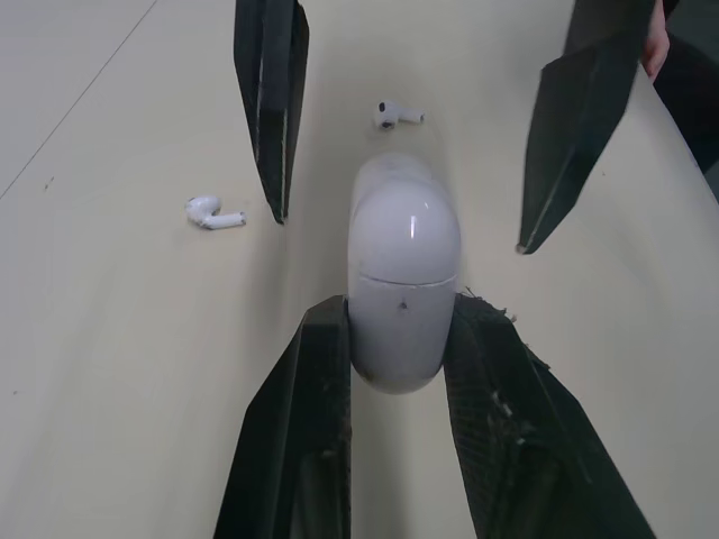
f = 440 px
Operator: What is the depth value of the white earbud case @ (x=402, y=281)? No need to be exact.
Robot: Somewhere near 7 centimeters.
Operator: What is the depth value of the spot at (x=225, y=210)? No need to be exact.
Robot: Somewhere near 23 centimeters.
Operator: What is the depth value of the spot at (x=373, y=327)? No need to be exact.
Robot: Somewhere near 8 centimeters.
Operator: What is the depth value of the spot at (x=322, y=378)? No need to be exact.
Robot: Somewhere near 7 centimeters.
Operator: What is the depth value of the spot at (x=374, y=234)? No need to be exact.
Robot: Somewhere near 7 centimeters.
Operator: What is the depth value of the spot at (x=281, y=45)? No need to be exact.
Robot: Somewhere near 10 centimeters.
